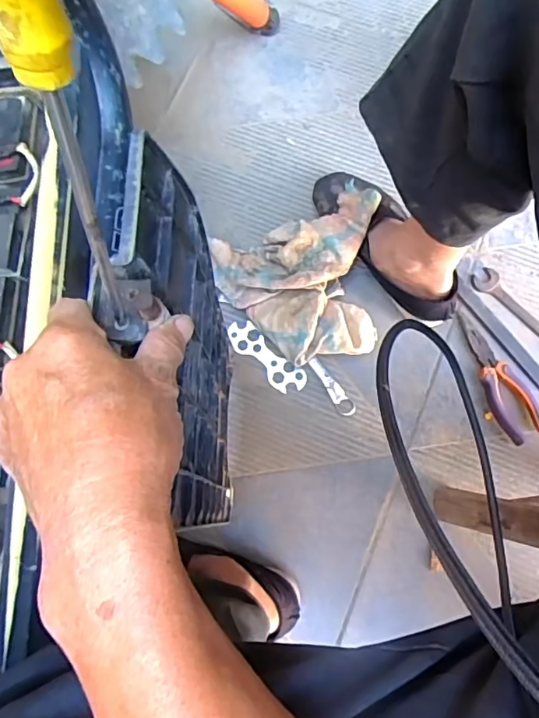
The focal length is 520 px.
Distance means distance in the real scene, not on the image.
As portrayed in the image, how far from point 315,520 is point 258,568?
3.77 inches

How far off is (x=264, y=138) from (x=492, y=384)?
485 millimetres

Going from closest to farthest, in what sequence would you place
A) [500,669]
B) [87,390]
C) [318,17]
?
[87,390] < [500,669] < [318,17]

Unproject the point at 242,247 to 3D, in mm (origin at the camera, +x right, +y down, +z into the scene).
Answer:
(-38, -159, 746)

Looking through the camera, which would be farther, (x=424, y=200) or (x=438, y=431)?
(x=438, y=431)

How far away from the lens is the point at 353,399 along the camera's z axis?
2.272 ft

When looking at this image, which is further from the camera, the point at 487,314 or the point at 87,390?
the point at 487,314

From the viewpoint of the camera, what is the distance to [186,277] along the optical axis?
36.7cm

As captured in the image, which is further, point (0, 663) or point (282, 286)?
point (282, 286)

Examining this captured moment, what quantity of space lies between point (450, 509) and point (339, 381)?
0.677 feet

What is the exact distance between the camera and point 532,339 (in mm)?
698

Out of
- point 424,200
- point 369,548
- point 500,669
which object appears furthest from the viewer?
point 369,548

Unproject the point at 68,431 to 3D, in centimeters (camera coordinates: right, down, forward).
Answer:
(-7.7, 2.8, 20.2)

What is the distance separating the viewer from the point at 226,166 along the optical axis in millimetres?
782

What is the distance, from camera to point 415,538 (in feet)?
2.123

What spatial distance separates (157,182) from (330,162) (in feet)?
1.675

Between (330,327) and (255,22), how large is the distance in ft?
1.594

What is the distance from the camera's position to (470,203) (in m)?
0.464

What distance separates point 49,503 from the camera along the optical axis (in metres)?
0.198

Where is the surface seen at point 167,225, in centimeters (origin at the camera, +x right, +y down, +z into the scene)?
(-6.4, -8.4, 32.8)

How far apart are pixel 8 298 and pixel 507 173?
15.46 inches

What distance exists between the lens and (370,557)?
651 mm

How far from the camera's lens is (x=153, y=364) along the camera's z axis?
9.60 inches
